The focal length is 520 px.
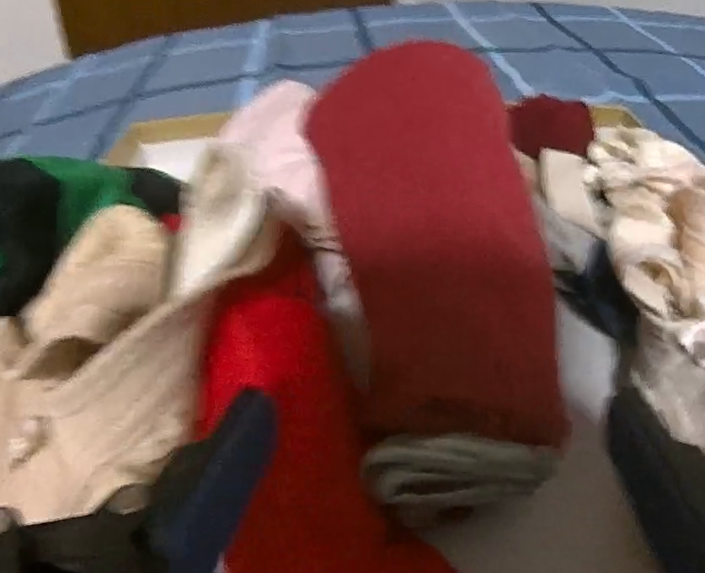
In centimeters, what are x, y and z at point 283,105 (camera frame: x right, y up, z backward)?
(-3.8, 9.3, -25.7)

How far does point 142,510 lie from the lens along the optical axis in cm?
7.3

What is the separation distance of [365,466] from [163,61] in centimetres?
46.6

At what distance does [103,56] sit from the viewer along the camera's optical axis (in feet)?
1.661

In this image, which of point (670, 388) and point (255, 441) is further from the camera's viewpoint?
point (670, 388)

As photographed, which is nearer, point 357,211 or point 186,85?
point 357,211

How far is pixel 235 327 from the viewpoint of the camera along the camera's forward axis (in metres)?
0.144

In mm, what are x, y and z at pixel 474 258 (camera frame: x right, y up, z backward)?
(34, 8, -140)

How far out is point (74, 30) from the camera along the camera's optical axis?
3.282ft

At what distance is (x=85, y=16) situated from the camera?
992 millimetres

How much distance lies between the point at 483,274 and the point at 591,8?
55.9 centimetres

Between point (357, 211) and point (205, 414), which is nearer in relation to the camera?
point (205, 414)

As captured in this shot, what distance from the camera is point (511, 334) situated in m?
0.133

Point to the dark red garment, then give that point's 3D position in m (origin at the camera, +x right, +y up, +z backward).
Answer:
(443, 238), at (0.025, 0.014, -0.143)

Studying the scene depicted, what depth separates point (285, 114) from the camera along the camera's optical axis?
0.249 metres

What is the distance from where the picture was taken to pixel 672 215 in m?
0.142

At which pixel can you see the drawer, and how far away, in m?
(586, 534), 0.133 m

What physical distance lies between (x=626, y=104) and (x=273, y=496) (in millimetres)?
358

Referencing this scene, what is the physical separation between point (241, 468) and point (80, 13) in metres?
1.280
